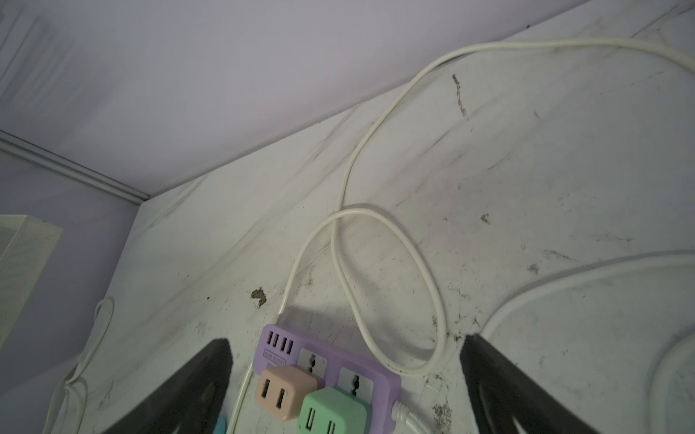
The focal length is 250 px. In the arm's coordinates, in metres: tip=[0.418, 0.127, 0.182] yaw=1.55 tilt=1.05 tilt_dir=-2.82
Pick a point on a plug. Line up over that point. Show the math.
Plug: at (286, 383)
Spot straight below the gripper: (432, 348)
Offset right in the image ≈ -0.107 m
Offset up in the image ≈ -0.023 m
Image right, in the arm's axes = (cos(yaw), sin(yaw)) = (cos(1.55), sin(1.55)) = (0.021, 1.000)
Image up, in the arm's axes = (-sin(yaw), cos(yaw)) = (-1.000, 0.021)
Move = offset right × image right + offset up × image up = -0.107 × (0.021, 1.000) + (-0.023) × (-1.000, 0.021) = (0.021, -0.107) m
New position = tip + move = (0.418, 0.127) + (0.021, -0.107) = (0.439, 0.020) m
Distance to move = √(0.021² + (-0.107)²) = 0.109 m
Lined up already (within 0.02 m)? 0.109 ≥ 0.02, so no
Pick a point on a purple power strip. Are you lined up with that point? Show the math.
Purple power strip: at (278, 350)
Spot straight below the gripper: (432, 348)
Offset right in the image ≈ -0.159 m
Offset up in the image ≈ 0.000 m
Image right, in the arm's axes = (cos(yaw), sin(yaw)) = (cos(1.55), sin(1.55)) = (0.021, 1.000)
Image up, in the arm's axes = (-sin(yaw), cos(yaw)) = (-1.000, 0.021)
Move = offset right × image right + offset up × image up = -0.159 × (0.021, 1.000) + 0.000 × (-1.000, 0.021) = (-0.003, -0.159) m
New position = tip + move = (0.418, 0.127) + (-0.003, -0.159) = (0.415, -0.032) m
Distance to move = √((-0.003)² + (-0.159)²) = 0.159 m
Lined up (within 0.02 m)? 0.159 ≥ 0.02, so no
